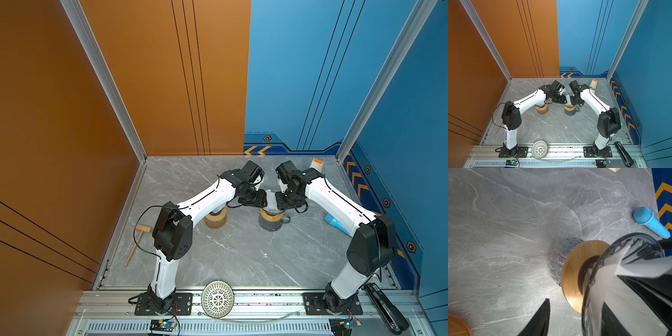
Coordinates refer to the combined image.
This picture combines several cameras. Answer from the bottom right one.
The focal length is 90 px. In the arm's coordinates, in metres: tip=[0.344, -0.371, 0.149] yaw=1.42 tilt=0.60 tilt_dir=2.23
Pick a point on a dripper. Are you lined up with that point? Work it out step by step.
Dripper: pixel (572, 272)
Where the gripper would land, going straight down: (563, 292)
Offset right in the picture ~ 0.012 m
Offset up in the picture ~ 0.022 m
Picture right, in the arm's axes = (cos(yaw), sin(yaw)) = (cos(1.42), sin(1.42)) = (0.150, 0.989)
Picture up, in the arm's axes = (-sin(yaw), cos(yaw)) = (-0.989, 0.150)
Move = offset right * picture right + offset up * picture up = 0.012 * (0.150, 0.989) + 0.022 * (-0.989, 0.150) = (-0.020, 0.015) m
Target = tip + move = (0.344, -0.371) + (-0.020, 0.015) = (0.324, -0.356) m
Length of the move = sqrt((-0.020)**2 + 0.015**2) = 0.025 m
Lined up (within 0.02 m)? 0.025 >= 0.02, so no
